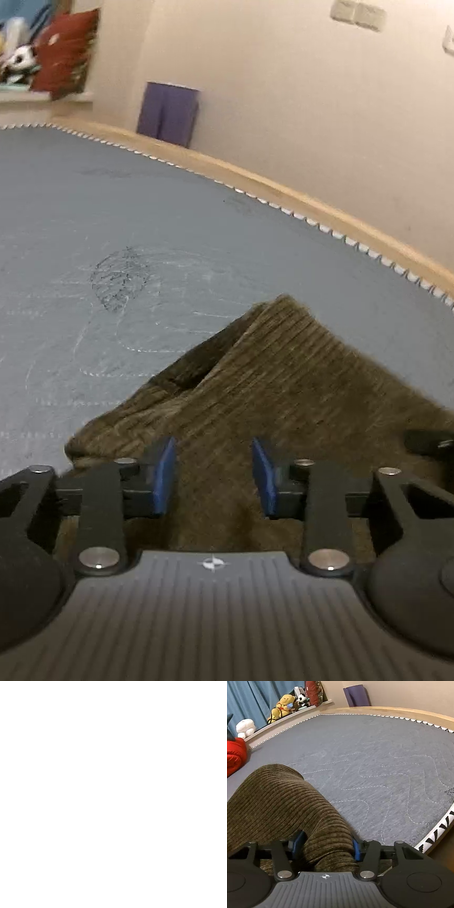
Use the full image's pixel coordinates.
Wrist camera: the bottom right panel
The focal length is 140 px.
Between the spot at pixel [387, 850] and the spot at pixel [248, 763], the object deeper in the scene is the spot at pixel [248, 763].
The camera sees the spot at pixel [367, 756] at a depth of thirty-four centimetres.
The spot at pixel [397, 906] is at a depth of four centimetres.
In the real scene, the spot at pixel [381, 789] and the spot at pixel [367, 756] are separated by thirteen centimetres, point to point.
distance from the spot at pixel [397, 906] to the spot at pixel [330, 730] is roughly seventy-three centimetres
The Euclidean distance from the spot at pixel [248, 763] to the spot at pixel [387, 850] measures ninety-nine centimetres.
Between the spot at pixel [315, 815] and the spot at pixel [381, 789], the one closer to the camera is the spot at pixel [315, 815].
Seen from the camera, the spot at pixel [330, 730] lies at a depth of sixty-six centimetres.
